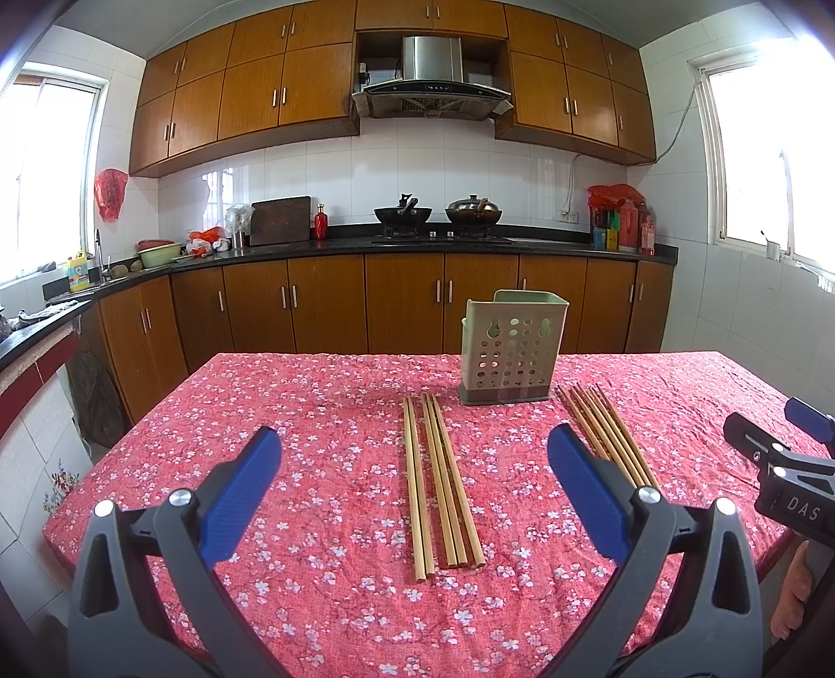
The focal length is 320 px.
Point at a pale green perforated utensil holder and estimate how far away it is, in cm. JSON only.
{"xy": [509, 348], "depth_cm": 39.1}
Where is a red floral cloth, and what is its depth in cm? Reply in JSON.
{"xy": [313, 418], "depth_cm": 38.6}
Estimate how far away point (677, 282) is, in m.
1.53
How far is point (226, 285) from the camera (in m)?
1.43
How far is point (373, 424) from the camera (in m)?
0.38
